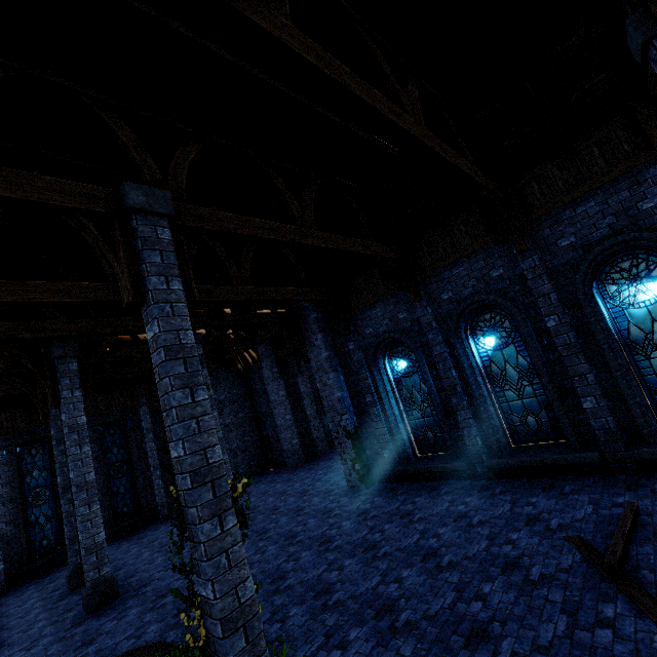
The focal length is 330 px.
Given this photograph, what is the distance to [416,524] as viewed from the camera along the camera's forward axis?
25.3ft

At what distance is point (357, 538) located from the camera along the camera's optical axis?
26.0 feet

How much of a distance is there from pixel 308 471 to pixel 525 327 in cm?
1321

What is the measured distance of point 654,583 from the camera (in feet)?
13.6

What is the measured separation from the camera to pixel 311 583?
660 cm

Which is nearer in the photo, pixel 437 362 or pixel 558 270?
pixel 558 270

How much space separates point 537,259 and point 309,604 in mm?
8688

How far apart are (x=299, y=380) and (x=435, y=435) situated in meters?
12.3

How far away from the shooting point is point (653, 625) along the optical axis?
143 inches

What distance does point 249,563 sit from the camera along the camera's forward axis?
8.43 metres

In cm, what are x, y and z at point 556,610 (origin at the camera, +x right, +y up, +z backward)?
(293, -362, -422)

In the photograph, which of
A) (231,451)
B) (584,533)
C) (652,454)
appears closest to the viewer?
(584,533)

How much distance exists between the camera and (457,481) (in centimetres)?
948

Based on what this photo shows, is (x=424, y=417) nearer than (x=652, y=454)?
No

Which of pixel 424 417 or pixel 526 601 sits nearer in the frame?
pixel 526 601

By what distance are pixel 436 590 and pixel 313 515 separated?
5848 millimetres

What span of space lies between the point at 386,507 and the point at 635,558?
18.5 feet

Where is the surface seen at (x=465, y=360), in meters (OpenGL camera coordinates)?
(3.76, -0.89, -9.01)

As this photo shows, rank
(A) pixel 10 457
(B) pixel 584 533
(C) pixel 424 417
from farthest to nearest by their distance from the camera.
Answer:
(A) pixel 10 457, (C) pixel 424 417, (B) pixel 584 533

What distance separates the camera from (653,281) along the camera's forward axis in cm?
680

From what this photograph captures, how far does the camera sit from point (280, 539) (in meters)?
9.34

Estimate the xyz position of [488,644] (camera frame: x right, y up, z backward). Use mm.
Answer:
(1967, -3889, -4047)

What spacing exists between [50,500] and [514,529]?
18.3 metres
